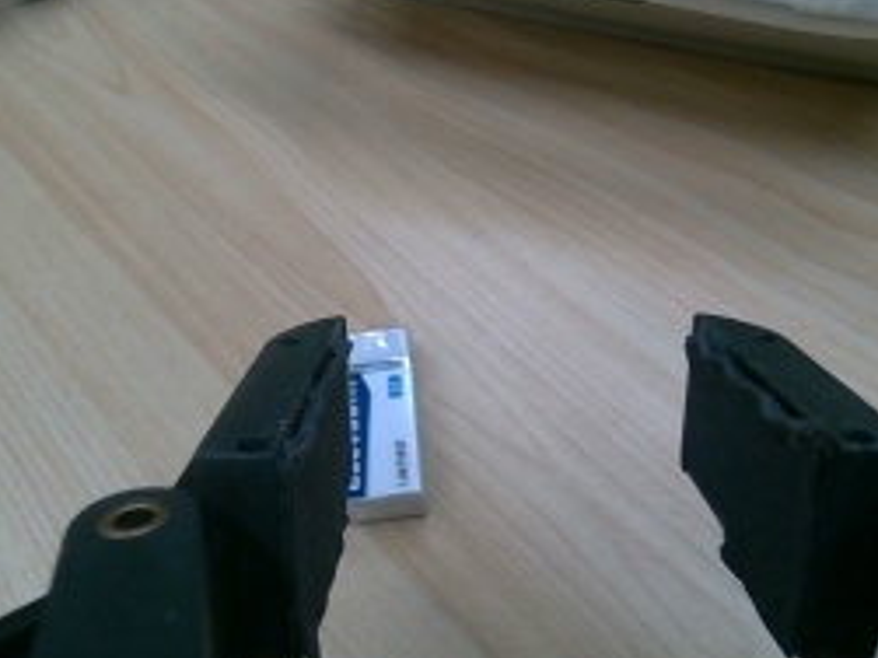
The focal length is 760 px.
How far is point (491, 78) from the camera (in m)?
0.251
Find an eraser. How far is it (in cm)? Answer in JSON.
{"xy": [390, 495], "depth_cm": 15.3}
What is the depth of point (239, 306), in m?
0.198
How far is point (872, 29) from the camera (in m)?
0.170
